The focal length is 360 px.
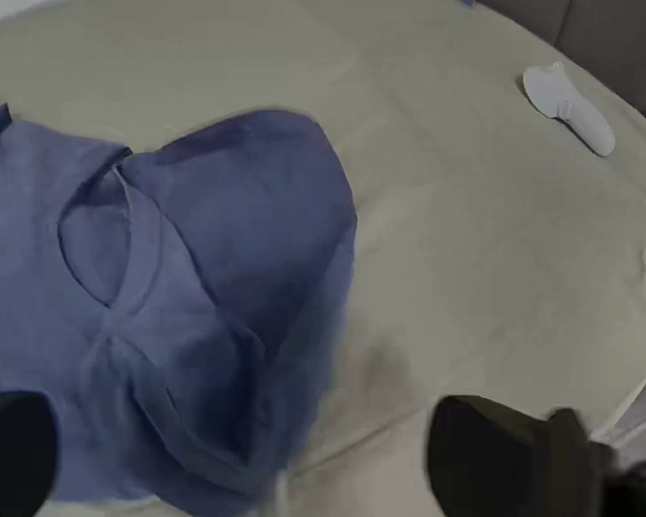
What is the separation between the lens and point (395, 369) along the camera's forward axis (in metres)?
0.21

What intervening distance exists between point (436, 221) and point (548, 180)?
0.14 metres

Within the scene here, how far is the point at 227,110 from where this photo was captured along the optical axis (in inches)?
13.84

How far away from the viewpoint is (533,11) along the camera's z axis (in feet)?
1.38

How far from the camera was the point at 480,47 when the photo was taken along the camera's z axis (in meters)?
0.46

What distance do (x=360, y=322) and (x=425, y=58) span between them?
0.39 meters

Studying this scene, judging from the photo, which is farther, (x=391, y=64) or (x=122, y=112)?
(x=391, y=64)

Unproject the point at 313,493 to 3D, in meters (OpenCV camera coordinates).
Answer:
(0.001, 0.125, 0.169)

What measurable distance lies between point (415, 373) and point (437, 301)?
5.2 cm

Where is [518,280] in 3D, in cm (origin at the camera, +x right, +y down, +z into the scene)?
(14.6, 1.8, 25.0)

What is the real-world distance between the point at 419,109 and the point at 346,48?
0.17 meters

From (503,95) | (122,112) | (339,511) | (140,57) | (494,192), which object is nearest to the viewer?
(339,511)

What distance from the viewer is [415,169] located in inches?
12.17

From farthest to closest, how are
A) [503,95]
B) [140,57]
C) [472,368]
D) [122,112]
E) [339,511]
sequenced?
[140,57], [503,95], [122,112], [472,368], [339,511]

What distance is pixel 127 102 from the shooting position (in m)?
0.36

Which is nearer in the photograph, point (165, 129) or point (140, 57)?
point (165, 129)

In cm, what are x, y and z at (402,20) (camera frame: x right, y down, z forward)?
(15.0, -38.7, 51.4)

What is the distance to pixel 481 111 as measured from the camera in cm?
37.0

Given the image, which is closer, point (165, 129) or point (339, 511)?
point (339, 511)

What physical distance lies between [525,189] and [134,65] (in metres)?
0.53

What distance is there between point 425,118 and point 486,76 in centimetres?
15.9

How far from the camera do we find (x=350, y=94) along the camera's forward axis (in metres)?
0.38

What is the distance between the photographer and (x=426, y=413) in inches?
7.80
